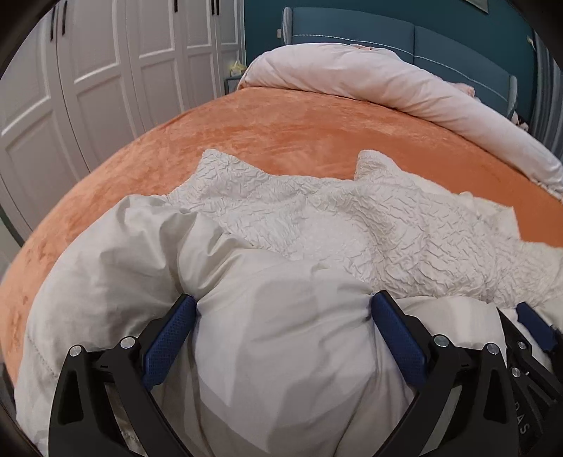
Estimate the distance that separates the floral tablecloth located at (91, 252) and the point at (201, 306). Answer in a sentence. I can't tell, because I don't see any floral tablecloth.
How far from the orange bedspread located at (281, 133) is the point at (304, 163)? Tell me briefly. Approximately 4.7 inches.
